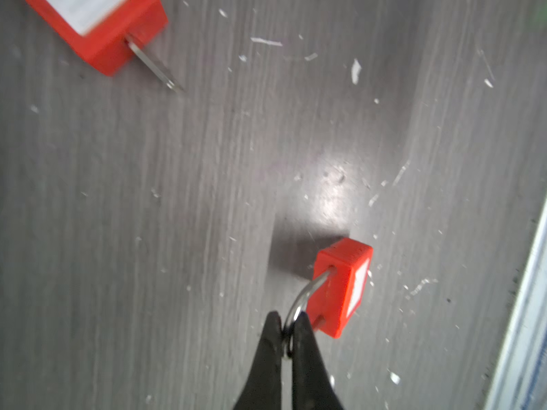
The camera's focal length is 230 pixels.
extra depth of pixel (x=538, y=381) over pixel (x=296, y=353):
0.17 m.
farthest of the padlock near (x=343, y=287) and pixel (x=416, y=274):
Pixel (x=416, y=274).
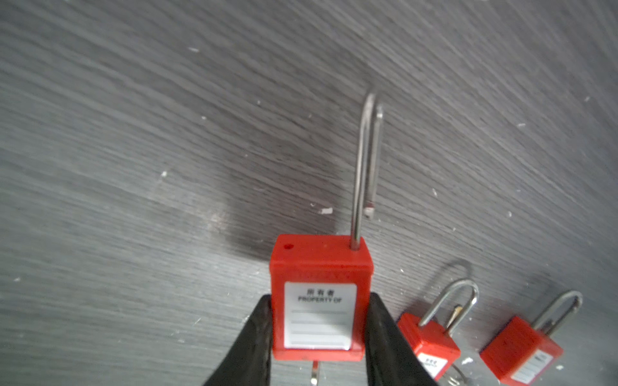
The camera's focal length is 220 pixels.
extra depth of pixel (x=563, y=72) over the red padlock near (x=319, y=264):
0.03 m.
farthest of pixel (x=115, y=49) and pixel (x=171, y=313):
Pixel (x=171, y=313).
